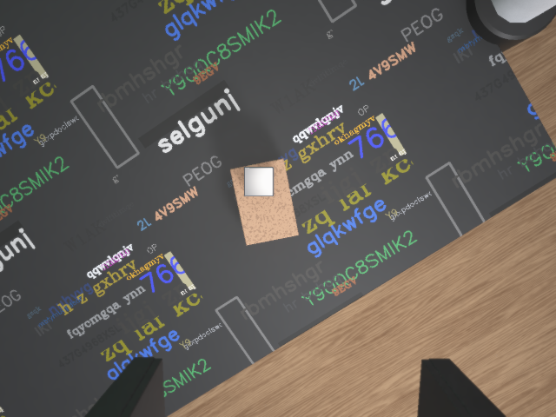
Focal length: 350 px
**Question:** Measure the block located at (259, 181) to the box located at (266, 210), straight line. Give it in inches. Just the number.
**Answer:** 1.7

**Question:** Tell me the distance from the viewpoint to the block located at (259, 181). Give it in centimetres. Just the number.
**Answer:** 32.9

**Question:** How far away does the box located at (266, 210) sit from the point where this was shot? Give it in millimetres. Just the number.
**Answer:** 360

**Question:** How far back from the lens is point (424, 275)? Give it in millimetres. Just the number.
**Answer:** 1029

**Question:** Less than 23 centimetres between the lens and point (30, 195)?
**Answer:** No

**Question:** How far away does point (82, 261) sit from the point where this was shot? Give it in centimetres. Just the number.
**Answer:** 41.2

